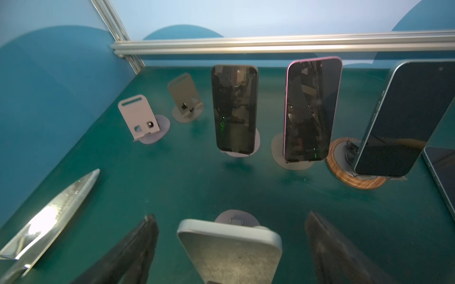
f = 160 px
Q: After a left-right mirror of this image, would the black phone at (416,99) sit in the left or right half?
A: left
Q: If the items were listed from top to bottom as they appear in the image, would the metal blade at (38,230) come before the black phone at (416,99)?
A: no
Q: If this shot were printed on clear film and looked at from the back, would the black phone at (416,99) appear on the left or right of the metal blade at (38,230)?
A: left
Q: In a camera frame with z pointing forward, is the z-offset from the metal blade at (38,230) to the black phone at (416,99) negative or positive?
A: negative
Q: Which edge of the image, right or left, is the gripper closer to than the metal blade at (38,230) is?
A: right
